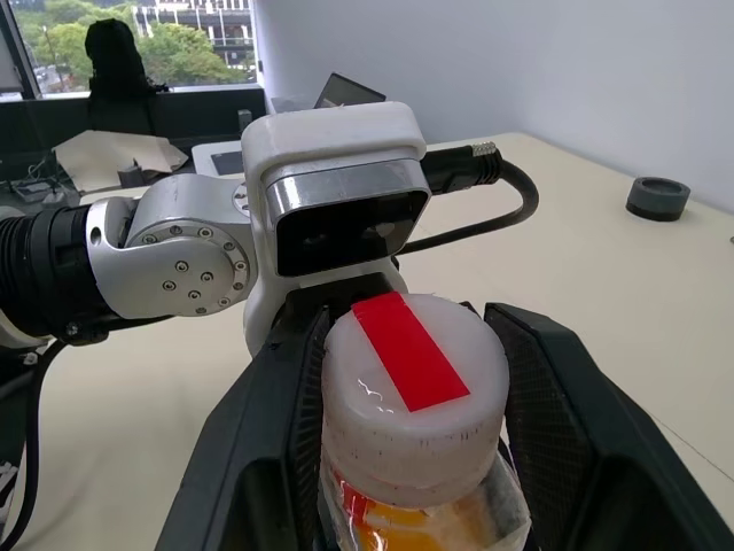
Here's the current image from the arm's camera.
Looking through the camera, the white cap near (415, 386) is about 3.3 inches away.
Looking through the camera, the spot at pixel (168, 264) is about 7.5 inches away.
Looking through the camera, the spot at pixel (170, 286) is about 7.8 inches away.
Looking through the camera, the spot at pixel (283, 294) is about 5.9 inches away.
